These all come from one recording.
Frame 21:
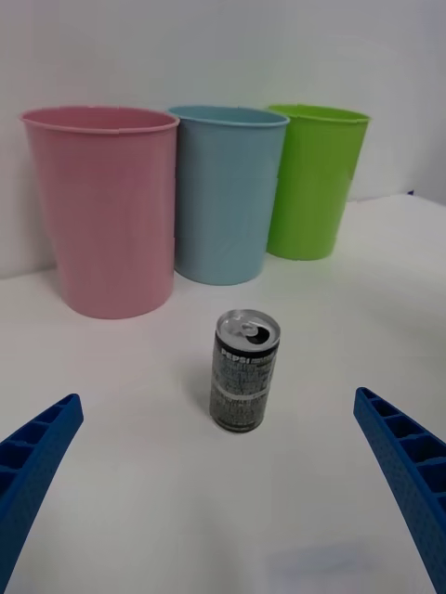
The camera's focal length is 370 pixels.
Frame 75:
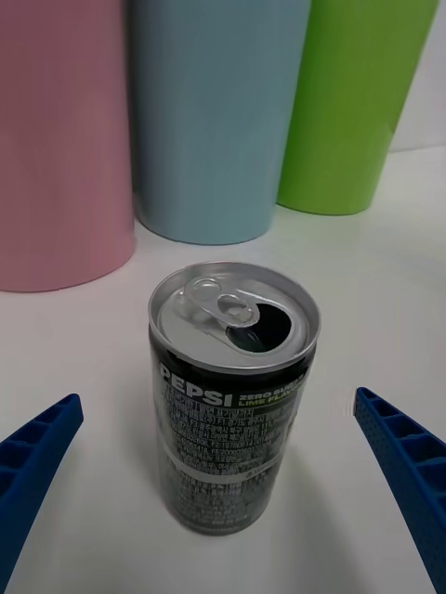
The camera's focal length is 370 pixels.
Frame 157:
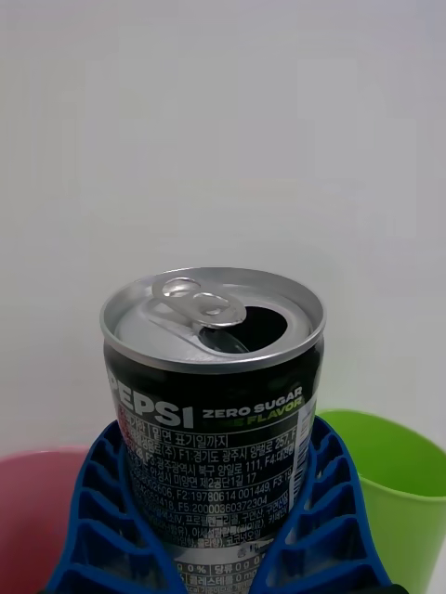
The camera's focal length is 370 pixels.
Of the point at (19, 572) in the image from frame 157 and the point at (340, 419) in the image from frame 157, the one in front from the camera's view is the point at (19, 572) in the image from frame 157.
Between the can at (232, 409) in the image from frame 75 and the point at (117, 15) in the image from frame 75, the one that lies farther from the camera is the point at (117, 15) in the image from frame 75.
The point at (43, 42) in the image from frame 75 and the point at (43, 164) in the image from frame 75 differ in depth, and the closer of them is the point at (43, 42) in the image from frame 75.
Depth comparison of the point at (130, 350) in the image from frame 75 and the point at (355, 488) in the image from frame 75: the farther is the point at (130, 350) in the image from frame 75.
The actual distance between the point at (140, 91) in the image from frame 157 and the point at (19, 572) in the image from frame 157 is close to 0.412 m.
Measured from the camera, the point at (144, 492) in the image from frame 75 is 0.163 m away.
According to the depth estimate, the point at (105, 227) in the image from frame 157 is 0.302 m from the camera.
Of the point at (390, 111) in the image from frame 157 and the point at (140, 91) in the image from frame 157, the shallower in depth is the point at (140, 91) in the image from frame 157.
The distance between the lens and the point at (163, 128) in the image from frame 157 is 0.319 m.
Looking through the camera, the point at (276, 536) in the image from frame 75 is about 0.151 m away.
